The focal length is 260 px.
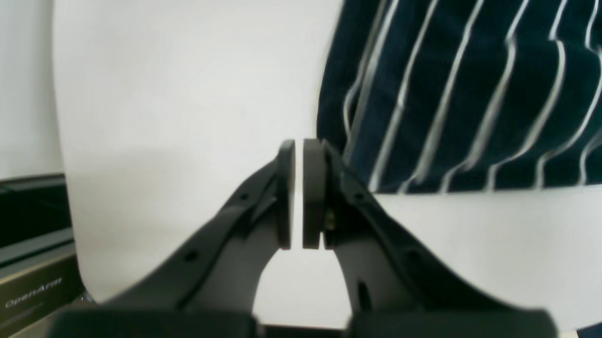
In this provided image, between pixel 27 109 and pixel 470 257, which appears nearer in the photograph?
pixel 470 257

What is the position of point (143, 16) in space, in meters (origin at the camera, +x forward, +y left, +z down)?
(0.226, 0.146, -0.139)

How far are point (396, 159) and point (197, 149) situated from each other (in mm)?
167

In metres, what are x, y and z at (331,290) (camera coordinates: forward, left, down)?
(0.205, -0.020, 0.096)

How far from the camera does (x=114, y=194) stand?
24.5cm

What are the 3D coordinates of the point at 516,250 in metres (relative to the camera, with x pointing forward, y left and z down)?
(0.186, -0.155, 0.058)

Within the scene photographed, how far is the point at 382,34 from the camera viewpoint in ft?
0.612

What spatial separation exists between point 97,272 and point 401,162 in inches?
12.40

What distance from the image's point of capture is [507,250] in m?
0.187

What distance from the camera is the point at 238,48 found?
208mm

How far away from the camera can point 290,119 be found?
0.661ft

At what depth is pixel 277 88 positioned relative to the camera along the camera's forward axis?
20.2 cm

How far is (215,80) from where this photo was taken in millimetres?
214

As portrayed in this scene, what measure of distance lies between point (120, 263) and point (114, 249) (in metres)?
0.015

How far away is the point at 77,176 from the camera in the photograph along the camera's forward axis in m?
0.255

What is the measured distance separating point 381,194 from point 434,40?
12.2 cm

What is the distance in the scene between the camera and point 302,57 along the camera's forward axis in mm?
197

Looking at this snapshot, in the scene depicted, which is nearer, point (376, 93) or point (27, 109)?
point (376, 93)

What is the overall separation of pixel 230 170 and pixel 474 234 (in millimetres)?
199

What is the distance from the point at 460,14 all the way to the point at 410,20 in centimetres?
3.6
